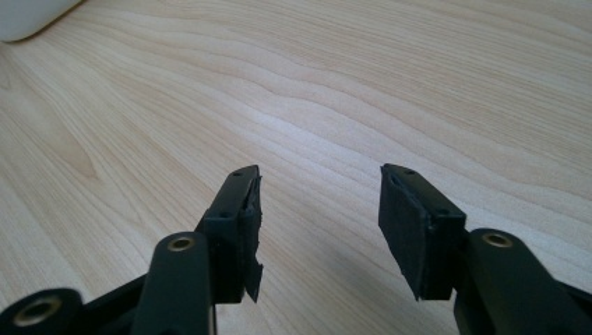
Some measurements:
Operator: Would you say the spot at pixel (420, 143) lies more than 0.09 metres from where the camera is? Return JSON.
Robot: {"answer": true}
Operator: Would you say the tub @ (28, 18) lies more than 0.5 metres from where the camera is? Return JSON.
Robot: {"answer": false}
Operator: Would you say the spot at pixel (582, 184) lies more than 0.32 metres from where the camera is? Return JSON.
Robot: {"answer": false}
